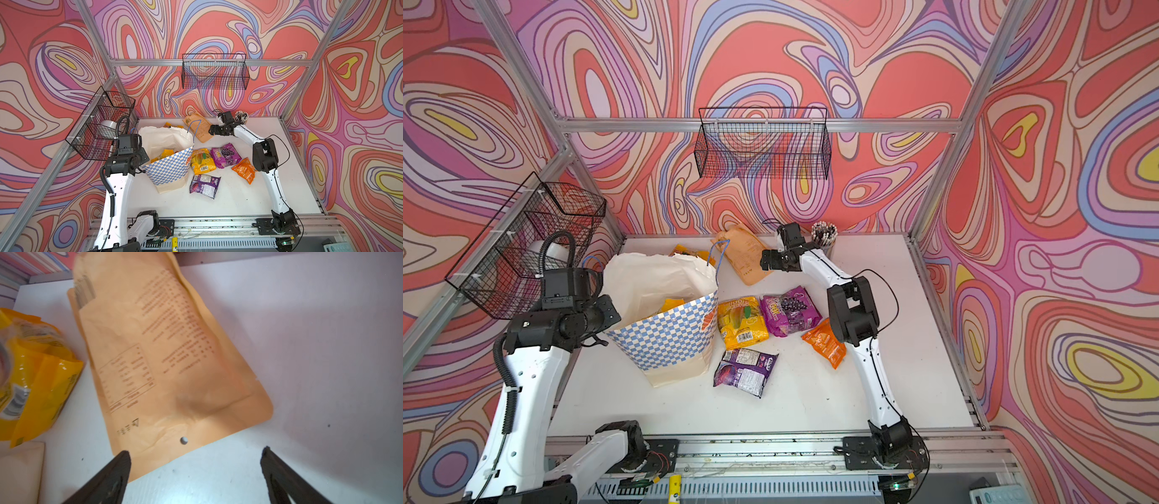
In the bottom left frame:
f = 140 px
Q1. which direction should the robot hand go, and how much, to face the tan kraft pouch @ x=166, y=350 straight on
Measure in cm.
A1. 2.6 left, 4.6 up

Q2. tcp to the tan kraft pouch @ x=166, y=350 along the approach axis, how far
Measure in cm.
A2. 8.0

